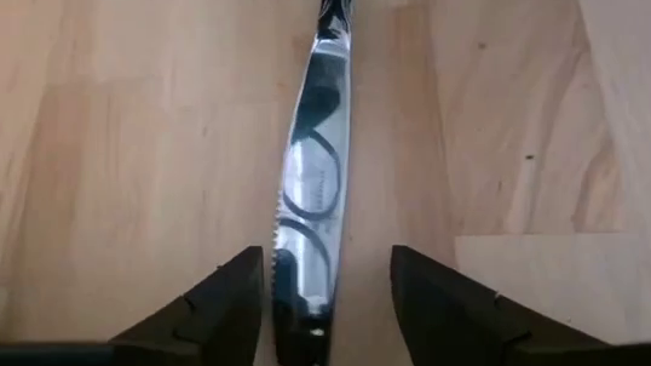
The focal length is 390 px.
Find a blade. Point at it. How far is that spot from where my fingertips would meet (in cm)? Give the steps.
Where the fingertips would meet: pixel (330, 267), depth ≈ 11.0 cm
Blade: pixel (312, 196), depth ≈ 11.3 cm
Forward = object depth - fingertip depth = 11.3 - 11.0 = 0.3 cm
Right of the fingertips ≈ -0.5 cm
Down from the fingertips ≈ -2.0 cm
Straight-line distance = sqrt(forward^2 + right^2 + down^2) = sqrt(0.3^2 + (-0.5)^2 + (-2.0)^2) = 2.1 cm
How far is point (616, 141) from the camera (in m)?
0.115
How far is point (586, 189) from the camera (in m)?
0.112
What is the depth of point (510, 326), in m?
0.061
